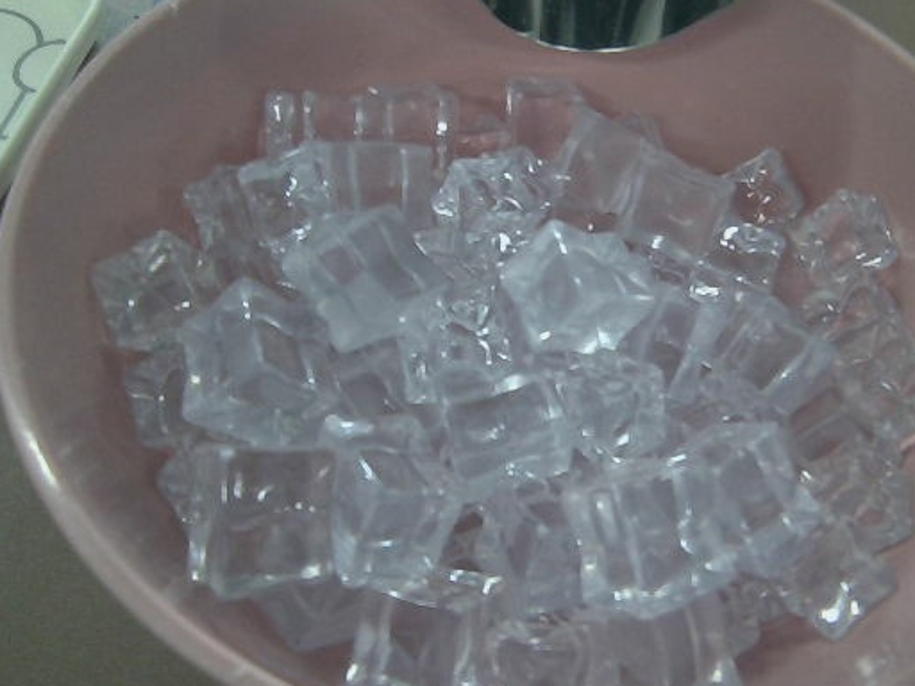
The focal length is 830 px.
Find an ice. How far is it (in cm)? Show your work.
Location: (154, 284)
Edges: (105, 317), (209, 262)
Size in the image = √((209 − 105)² + (317 − 262)²) = 118 px
True size ≈ 2.3 cm
Depth = focal length × true size ÷ size in the image = 830 × 2.3 ÷ 118 = 16.2 cm
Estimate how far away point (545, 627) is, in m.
0.15
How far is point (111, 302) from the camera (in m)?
0.16
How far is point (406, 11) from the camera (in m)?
0.22
